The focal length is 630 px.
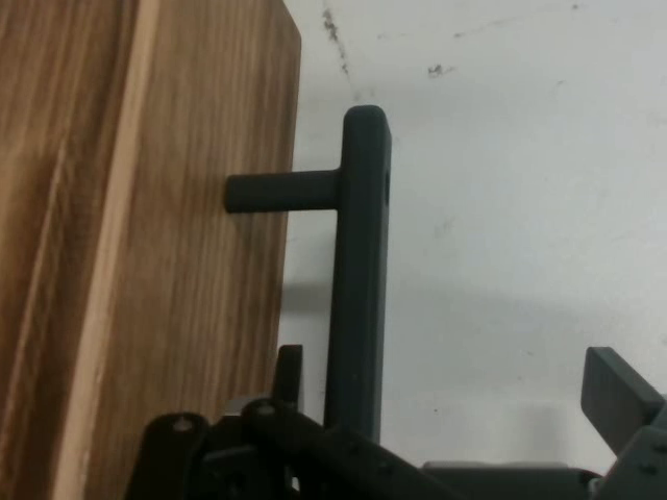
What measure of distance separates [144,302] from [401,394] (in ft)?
0.399

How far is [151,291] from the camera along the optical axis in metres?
0.169

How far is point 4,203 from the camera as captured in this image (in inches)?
5.86

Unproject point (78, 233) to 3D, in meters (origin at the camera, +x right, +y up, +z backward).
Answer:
(-0.060, 0.004, -0.150)

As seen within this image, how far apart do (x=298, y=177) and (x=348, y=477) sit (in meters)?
0.127

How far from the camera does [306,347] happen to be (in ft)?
0.869

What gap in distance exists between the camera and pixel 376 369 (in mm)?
184

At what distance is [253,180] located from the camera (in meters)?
0.215

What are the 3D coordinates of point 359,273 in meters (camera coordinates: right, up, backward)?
(0.008, -0.007, -0.190)

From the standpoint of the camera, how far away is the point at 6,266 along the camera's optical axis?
143mm

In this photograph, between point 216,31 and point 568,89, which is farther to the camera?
point 568,89

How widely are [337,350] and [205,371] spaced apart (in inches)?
1.75

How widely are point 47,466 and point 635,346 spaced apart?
0.640 feet

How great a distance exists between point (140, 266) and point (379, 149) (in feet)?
0.278

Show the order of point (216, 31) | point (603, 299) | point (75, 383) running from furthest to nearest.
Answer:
1. point (603, 299)
2. point (216, 31)
3. point (75, 383)

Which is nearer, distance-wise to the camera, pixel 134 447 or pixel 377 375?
pixel 134 447

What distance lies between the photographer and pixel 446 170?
0.893ft

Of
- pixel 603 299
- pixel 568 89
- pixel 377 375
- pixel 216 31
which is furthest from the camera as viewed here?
pixel 568 89

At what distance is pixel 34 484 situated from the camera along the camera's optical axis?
0.437 ft

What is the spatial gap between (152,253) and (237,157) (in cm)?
6.7

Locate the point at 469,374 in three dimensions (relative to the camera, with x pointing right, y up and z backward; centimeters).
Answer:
(5.2, -4.9, -24.4)

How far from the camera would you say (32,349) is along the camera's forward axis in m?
0.139
